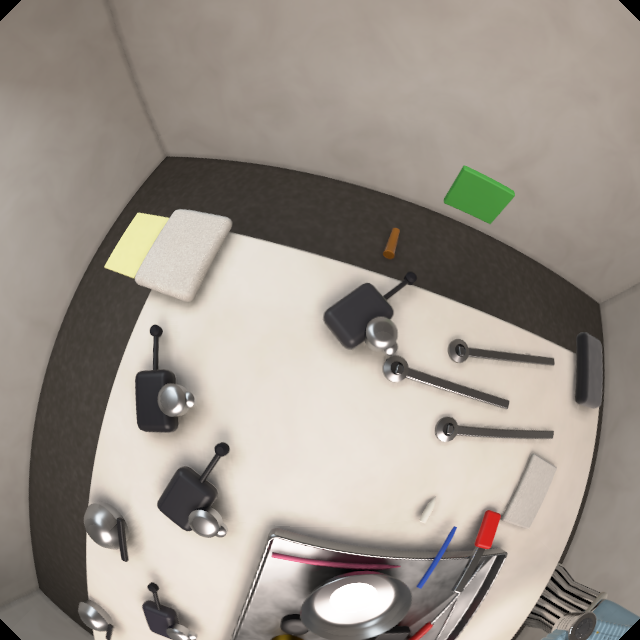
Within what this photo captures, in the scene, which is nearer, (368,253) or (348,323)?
(348,323)

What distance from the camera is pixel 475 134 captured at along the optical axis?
0.93 meters

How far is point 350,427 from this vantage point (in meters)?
0.46

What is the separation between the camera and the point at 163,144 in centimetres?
151.2

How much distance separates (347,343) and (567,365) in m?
0.67

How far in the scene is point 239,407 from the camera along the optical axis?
45.7cm

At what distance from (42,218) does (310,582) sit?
77.02 inches

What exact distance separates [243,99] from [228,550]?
189.8cm

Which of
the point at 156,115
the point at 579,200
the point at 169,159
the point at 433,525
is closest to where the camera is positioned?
the point at 433,525

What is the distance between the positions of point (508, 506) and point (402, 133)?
1581 mm

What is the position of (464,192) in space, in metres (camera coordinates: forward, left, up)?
(0.493, -0.331, 0.292)

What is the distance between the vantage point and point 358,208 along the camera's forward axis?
149.7 centimetres

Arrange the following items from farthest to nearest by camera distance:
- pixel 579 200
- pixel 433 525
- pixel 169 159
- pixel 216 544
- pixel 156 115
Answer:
pixel 169 159
pixel 156 115
pixel 579 200
pixel 433 525
pixel 216 544

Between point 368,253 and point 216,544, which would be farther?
point 368,253

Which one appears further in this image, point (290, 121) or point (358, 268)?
point (290, 121)

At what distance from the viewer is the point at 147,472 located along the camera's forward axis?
39.7 cm

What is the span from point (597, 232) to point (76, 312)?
11.302ft

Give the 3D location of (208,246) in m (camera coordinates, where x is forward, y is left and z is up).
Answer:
(0.520, 0.241, 0.159)

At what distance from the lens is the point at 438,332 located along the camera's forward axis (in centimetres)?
52.2

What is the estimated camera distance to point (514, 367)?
0.50m

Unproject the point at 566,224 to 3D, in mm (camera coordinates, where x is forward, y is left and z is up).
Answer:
(1080, -1574, 610)

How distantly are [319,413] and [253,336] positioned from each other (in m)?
0.19

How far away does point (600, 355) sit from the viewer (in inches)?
18.64
